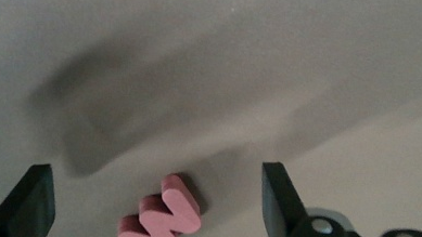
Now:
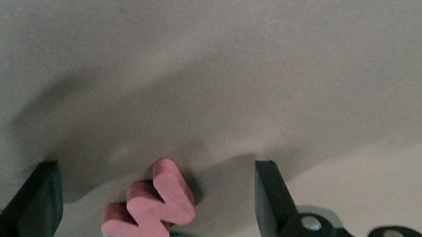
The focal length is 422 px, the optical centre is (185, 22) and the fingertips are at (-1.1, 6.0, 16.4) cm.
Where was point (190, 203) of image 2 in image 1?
[196, 214]
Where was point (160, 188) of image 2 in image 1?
[168, 202]
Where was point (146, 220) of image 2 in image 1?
[157, 230]
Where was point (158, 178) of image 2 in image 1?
[167, 192]
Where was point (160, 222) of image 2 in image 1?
[169, 232]
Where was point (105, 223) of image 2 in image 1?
[121, 234]
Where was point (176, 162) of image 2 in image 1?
[182, 176]
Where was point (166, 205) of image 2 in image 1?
[174, 217]
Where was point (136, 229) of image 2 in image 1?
out of view
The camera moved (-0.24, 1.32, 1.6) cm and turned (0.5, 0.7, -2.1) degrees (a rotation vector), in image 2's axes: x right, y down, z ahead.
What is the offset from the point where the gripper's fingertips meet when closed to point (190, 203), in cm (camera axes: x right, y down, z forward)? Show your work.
Same point in image 1: (196, 214)
Lens distortion: small
With the camera's turn undone = (196, 214) rotated by (-0.5, -0.7, 2.1) degrees = (184, 219)
Disparity in y = 219 - 203 = 16 px
Pixels from centre = 219 - 22 = 197 px
Depth = (focal length · move down - pixels from centre · move ahead) / disparity = (422 · 1.32 - 197 · 1.6) / 16 = (557.04 - 315.2) / 16 = 241.84 / 16 = 15.1 cm
Right of the camera = (x - centre x) · depth / focal length = (190 - 185) · 15.1 / 422 = 0.2 cm
Down from the camera = (y - centre y) · depth / focal length = (203 - 22) · 15.1 / 422 = 6.5 cm
Offset = (right, down, depth) - fingertips = (0.2, 6.5, 15.1) - (-1.1, 6.0, 16.4) = (1.3, 0.5, -1.3) cm
Would the fingertips close on that exact spot? yes
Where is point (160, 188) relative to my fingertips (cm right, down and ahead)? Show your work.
Same point in image 1: (168, 202)
Lens distortion: small
With the camera's turn undone = (168, 202) rotated by (-0.5, -0.7, 2.1) degrees = (156, 206)
Disparity in y = 206 - 188 = 18 px
Pixels from centre = 206 - 22 = 184 px
Depth = (focal length · move down - pixels from centre · move ahead) / disparity = (422 · 1.32 - 184 · 1.6) / 18 = (557.04 - 294.4) / 18 = 262.64 / 18 = 14.6 cm
Right of the camera = (x - centre x) · depth / focal length = (160 - 185) · 14.6 / 422 = -0.9 cm
Down from the camera = (y - centre y) · depth / focal length = (188 - 22) · 14.6 / 422 = 5.7 cm
Offset = (right, down, depth) - fingertips = (-0.9, 5.7, 14.6) - (-1.1, 6.0, 16.4) = (0.2, -0.3, -1.8) cm
Would the fingertips close on that exact spot? yes
